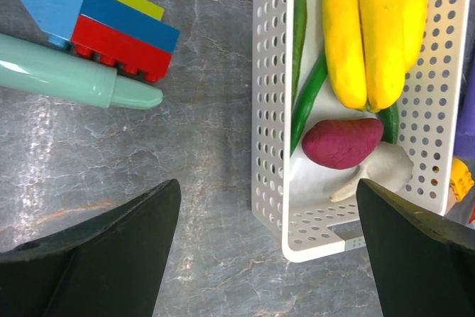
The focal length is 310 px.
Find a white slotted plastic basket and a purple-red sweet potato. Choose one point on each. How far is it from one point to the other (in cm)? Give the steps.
White slotted plastic basket: at (312, 217), depth ≈ 31.5 cm
Purple-red sweet potato: at (339, 141), depth ≈ 29.3 cm
Offset in the image plane ≈ 8.1 cm
Depth offset = 31.5 - 29.3 = 2.2 cm
Total distance = sqrt(offset in the image plane^2 + depth offset^2) = sqrt(8.1^2 + 2.2^2) = 8.4 cm
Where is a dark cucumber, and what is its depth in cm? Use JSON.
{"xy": [387, 118], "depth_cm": 36.1}
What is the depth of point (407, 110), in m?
0.364
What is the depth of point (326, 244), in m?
0.263
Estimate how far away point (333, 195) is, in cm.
33.2
